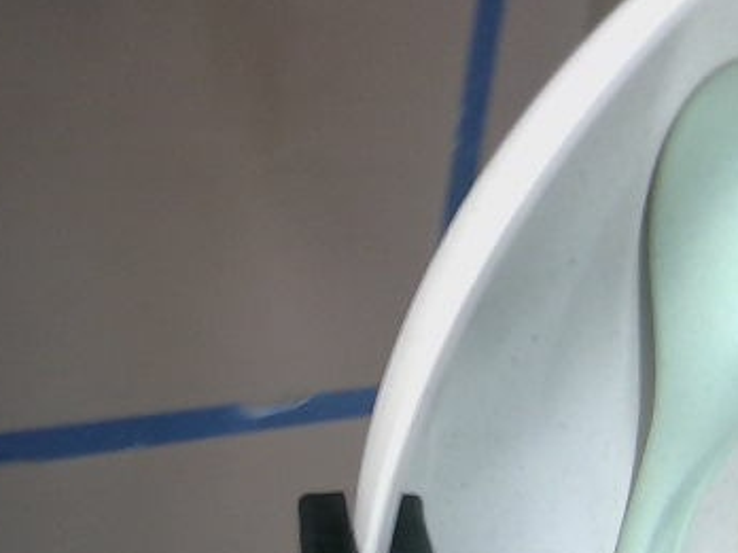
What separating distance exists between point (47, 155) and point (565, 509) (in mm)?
143

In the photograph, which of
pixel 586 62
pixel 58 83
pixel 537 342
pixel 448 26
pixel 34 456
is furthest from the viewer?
pixel 448 26

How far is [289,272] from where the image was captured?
27.6 cm

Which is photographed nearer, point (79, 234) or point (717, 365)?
point (717, 365)

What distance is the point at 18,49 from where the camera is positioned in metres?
0.224

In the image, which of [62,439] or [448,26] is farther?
[448,26]

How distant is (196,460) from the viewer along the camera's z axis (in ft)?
0.916

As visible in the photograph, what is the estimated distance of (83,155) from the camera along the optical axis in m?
0.238

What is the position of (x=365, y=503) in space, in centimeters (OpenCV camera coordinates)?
(-0.1, 3.3, 14.5)

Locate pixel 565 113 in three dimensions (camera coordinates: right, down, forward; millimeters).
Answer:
(28, -23, 144)

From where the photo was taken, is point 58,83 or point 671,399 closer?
point 671,399

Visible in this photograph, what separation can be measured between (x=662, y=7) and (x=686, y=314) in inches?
2.34

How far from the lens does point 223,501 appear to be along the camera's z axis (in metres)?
0.288

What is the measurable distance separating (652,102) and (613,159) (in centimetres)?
1.1

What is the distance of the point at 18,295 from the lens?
240 mm

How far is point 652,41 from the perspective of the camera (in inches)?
5.93

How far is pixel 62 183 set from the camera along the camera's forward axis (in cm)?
23.8

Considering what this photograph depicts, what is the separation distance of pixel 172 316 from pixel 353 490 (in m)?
0.087

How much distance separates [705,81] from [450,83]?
0.122 m

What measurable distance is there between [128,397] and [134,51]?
91 millimetres

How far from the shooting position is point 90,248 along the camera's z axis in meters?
0.246

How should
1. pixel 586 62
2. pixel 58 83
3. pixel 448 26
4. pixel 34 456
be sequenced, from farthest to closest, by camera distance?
pixel 448 26, pixel 34 456, pixel 58 83, pixel 586 62

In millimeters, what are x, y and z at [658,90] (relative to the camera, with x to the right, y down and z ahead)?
(46, -30, 164)
